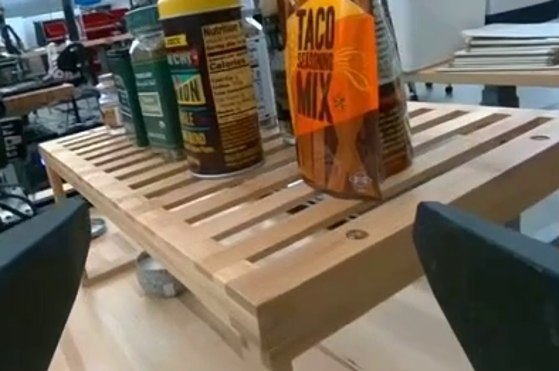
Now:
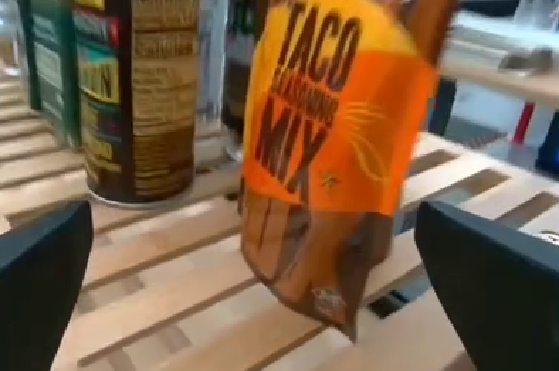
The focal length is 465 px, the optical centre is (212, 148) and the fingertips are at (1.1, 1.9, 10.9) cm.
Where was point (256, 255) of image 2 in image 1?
[311, 174]
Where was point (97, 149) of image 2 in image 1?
[195, 140]
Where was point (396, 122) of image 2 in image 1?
[364, 52]
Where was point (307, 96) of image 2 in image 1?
[317, 60]
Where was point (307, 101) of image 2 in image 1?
[318, 62]
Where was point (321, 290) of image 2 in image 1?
[354, 177]
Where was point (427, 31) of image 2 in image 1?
out of view
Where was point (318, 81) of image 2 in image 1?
[321, 48]
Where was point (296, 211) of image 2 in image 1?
[328, 132]
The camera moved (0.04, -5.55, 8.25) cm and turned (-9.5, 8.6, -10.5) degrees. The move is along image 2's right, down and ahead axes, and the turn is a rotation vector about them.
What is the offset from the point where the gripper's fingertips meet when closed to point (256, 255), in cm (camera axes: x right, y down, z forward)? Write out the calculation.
Match in image 1: (311, 174)
Lens distortion: small
Corrected for the turn = (311, 174) rotated by (9.5, -8.6, 10.5) degrees = (241, 108)
Parallax in y = 108 − 255 = -147 px
Pixels from centre = 108 − 148 = -40 px
Depth = (focal length × move down − pixels from centre × move ahead) ÷ parallax = (465 × (-5.55) − (-40) × 8.25) ÷ (-147) = (-2580.75 − (-330)) ÷ (-147) = -2250.75 ÷ (-147) = 15.3 cm
Right of the camera = (x − centre x) × depth ÷ focal length = (256 − 212) × 15.3 ÷ 465 = 1.4 cm
Down from the camera = (y − centre y) × depth ÷ focal length = (255 − 148) × 15.3 ÷ 465 = 3.5 cm
From the fingertips = (right, down, depth) − fingertips = (1.4, 3.5, 15.3) − (1.1, 1.9, 10.9) = (0.3, 1.6, 4.4) cm
Between the fingers? no
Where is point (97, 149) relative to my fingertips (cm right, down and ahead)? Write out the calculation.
Match in image 1: (195, 140)
Lens distortion: small
Corrected for the turn = (195, 140) rotated by (9.5, -8.6, 10.5) degrees = (133, 52)
Parallax in y = 52 − 149 = -97 px
Pixels from centre = 52 − 148 = -96 px
Depth = (focal length × move down − pixels from centre × move ahead) ÷ parallax = (465 × (-5.55) − (-96) × 8.25) ÷ (-97) = (-2580.75 − (-792)) ÷ (-97) = -1788.75 ÷ (-97) = 18.4 cm
Right of the camera = (x − centre x) × depth ÷ focal length = (97 − 212) × 18.4 ÷ 465 = -4.6 cm
Down from the camera = (y − centre y) × depth ÷ focal length = (149 − 148) × 18.4 ÷ 465 = 0.0 cm
From the fingertips = (right, down, depth) − fingertips = (-4.6, 0.0, 18.4) − (1.1, 1.9, 10.9) = (-5.7, -1.9, 7.5) cm
Between the fingers? no
